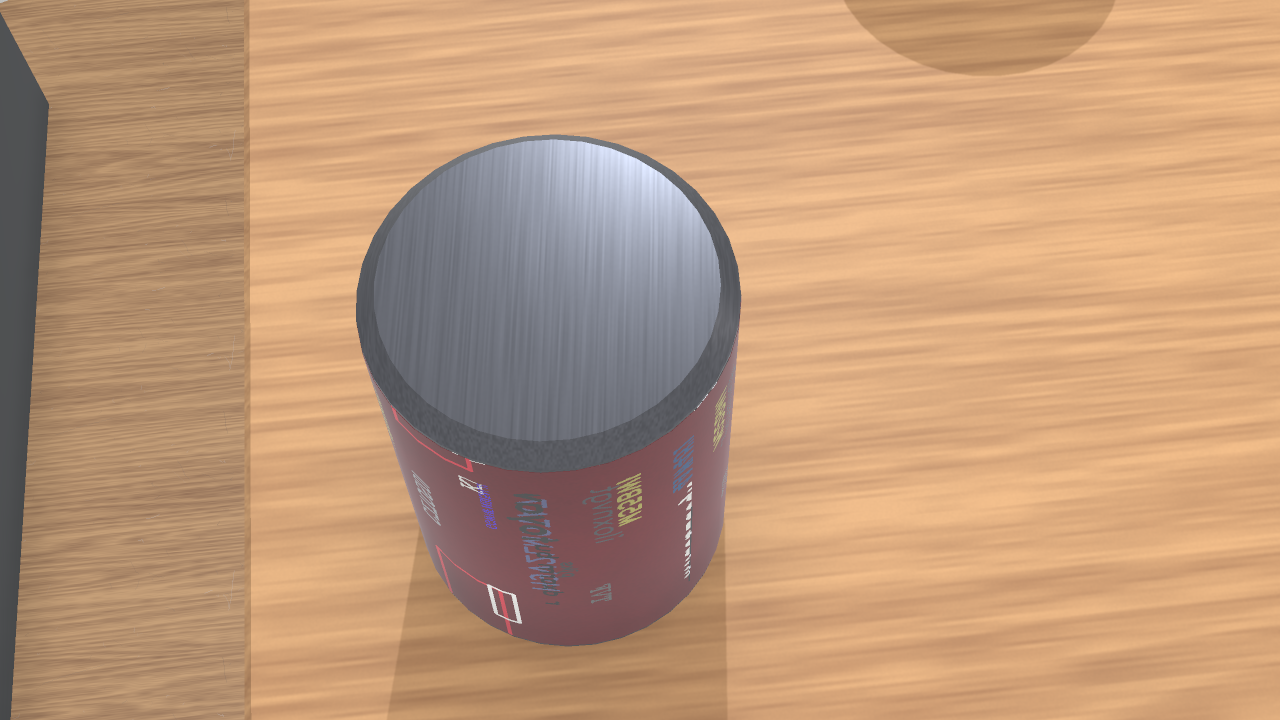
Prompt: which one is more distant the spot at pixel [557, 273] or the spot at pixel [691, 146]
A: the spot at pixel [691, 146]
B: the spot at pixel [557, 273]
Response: A: the spot at pixel [691, 146]

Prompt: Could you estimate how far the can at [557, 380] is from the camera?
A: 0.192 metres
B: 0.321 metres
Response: B: 0.321 metres

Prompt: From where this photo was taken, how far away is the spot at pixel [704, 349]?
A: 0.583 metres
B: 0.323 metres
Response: B: 0.323 metres

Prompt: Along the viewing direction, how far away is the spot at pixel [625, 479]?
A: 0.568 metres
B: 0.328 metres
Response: B: 0.328 metres

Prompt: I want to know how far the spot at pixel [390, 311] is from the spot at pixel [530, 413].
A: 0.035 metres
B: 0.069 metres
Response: A: 0.035 metres

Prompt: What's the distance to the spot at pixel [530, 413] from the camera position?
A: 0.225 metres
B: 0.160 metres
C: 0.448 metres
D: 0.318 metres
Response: D: 0.318 metres

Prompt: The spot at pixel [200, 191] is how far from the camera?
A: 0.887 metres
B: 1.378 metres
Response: B: 1.378 metres

